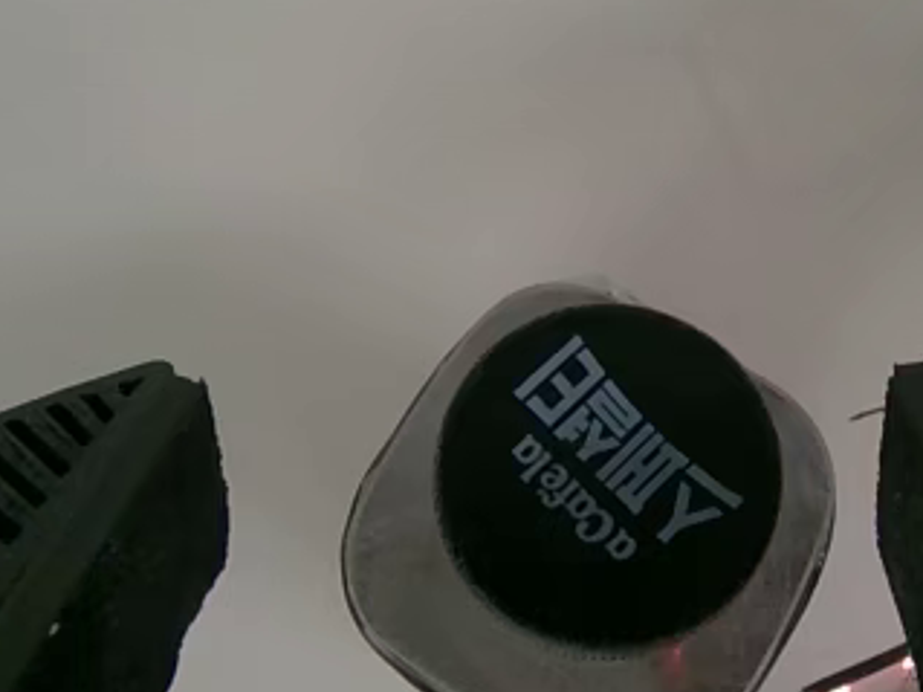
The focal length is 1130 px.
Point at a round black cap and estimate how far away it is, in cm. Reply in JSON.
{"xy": [611, 464], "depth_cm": 12.6}
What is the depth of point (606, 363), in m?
0.129
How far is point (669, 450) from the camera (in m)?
0.127
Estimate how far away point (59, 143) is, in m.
0.306
